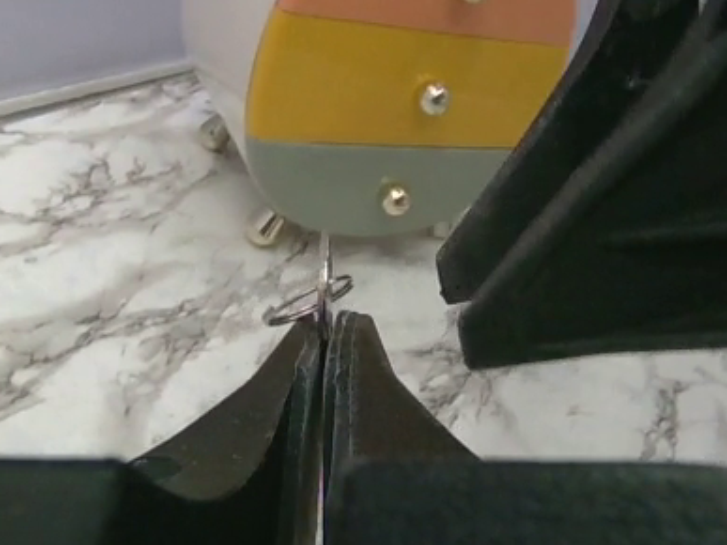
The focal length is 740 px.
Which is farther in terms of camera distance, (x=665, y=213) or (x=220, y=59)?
(x=220, y=59)

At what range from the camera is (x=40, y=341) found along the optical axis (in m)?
0.399

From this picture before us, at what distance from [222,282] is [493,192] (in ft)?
1.046

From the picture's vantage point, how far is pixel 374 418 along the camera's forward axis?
92 mm

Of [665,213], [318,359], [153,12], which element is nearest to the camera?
[318,359]

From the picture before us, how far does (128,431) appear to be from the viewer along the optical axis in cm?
37.2

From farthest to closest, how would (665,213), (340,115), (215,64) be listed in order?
1. (215,64)
2. (340,115)
3. (665,213)

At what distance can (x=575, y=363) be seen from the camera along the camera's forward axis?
0.520 meters

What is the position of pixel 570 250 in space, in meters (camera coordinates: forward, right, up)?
(0.146, 0.041, 0.004)

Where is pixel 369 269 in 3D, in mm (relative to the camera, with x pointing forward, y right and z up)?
(535, 4, 2)

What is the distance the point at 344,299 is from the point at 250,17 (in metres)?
0.192

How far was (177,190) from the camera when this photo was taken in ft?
1.781

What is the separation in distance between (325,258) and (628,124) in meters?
0.395

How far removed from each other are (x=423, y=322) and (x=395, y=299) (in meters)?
0.026

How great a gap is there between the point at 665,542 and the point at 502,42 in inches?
18.41

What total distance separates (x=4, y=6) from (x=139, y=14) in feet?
0.445

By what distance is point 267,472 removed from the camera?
2.82 inches

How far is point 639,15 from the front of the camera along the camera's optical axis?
17.3 centimetres

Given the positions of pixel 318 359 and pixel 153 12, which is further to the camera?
pixel 153 12

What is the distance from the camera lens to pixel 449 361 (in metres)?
0.483

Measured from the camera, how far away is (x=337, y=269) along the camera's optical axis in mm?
526

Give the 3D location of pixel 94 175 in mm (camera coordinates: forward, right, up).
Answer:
(529, -194, 70)

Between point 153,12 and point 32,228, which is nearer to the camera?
point 32,228
